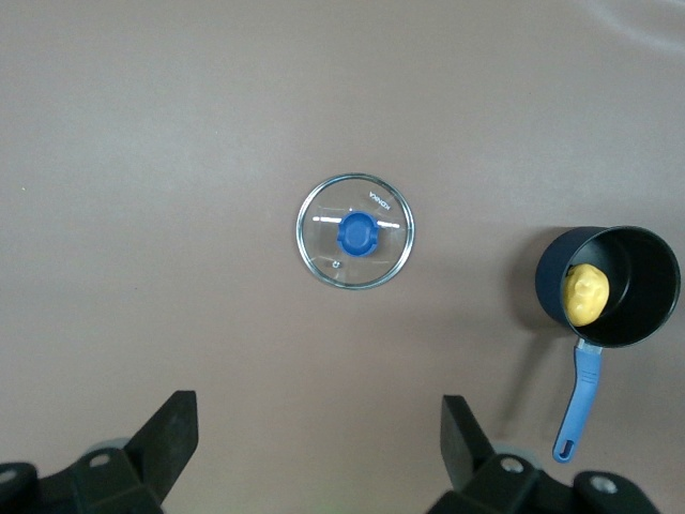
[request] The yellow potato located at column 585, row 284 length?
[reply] 0.087 m
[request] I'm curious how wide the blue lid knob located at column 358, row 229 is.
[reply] 0.053 m
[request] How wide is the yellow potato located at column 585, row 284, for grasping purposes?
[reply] 0.061 m
